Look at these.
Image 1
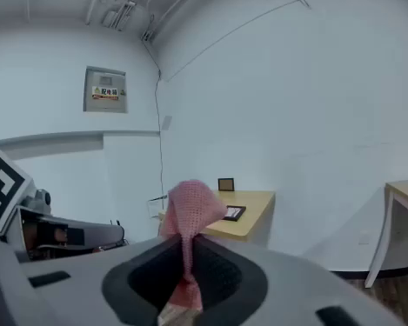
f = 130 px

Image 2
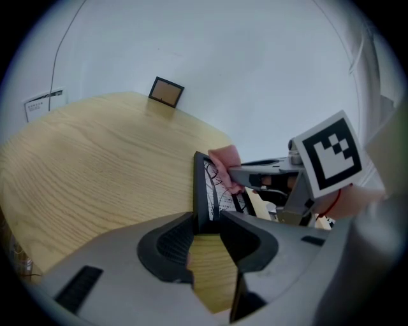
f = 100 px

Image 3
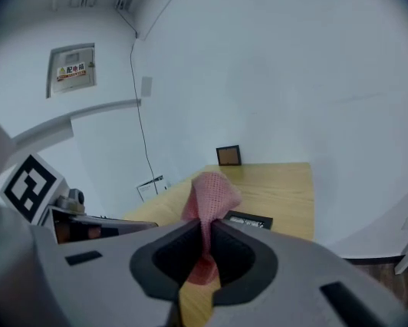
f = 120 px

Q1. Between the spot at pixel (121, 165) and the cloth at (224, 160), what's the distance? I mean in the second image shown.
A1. 16.5 cm

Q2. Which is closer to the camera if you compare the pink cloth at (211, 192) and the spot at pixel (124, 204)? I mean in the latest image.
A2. the pink cloth at (211, 192)

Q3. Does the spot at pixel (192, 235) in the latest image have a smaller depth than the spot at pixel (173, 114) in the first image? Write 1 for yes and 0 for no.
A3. 1

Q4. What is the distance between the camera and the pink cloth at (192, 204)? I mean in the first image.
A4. 10.2 cm

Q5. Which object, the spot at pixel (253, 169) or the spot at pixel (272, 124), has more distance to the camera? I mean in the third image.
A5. the spot at pixel (253, 169)

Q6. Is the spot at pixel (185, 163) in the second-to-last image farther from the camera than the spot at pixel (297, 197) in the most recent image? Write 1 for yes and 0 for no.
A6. 0

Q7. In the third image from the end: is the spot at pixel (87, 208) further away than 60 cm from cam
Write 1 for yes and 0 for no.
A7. 1

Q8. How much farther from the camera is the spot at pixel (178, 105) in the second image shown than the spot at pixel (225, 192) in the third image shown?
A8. 33.1 cm

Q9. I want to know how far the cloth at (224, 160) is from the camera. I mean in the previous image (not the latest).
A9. 17.9 cm

